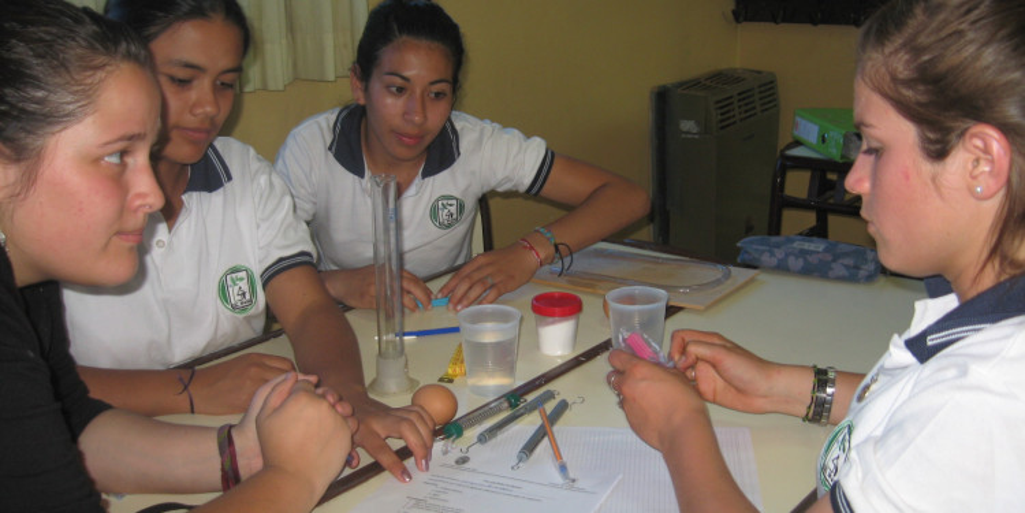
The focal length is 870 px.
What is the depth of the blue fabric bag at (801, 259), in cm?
177.3
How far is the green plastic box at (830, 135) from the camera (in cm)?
274.6
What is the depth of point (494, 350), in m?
1.313
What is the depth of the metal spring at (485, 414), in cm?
119.1
